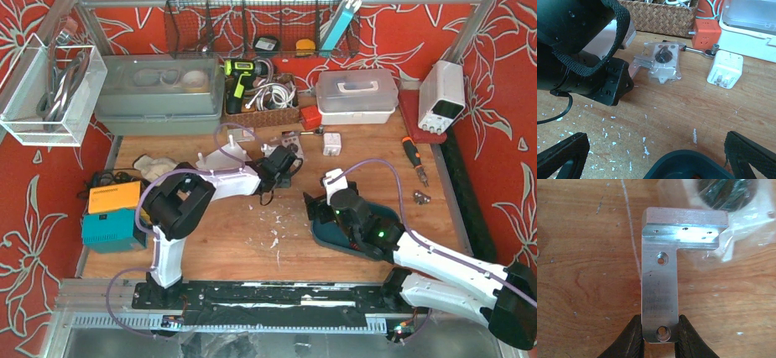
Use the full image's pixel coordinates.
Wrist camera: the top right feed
farther item, point x=689, y=14 vs point x=746, y=114: Point x=689, y=14.
depth reading for the bag at pixel x=664, y=61: 31 centimetres.
distance camera to point x=693, y=115: 28 centimetres.
the bracket at pixel x=639, y=63 depth from viewpoint: 32 centimetres.
point x=640, y=101 vs point x=588, y=28 depth delta: 19 centimetres.
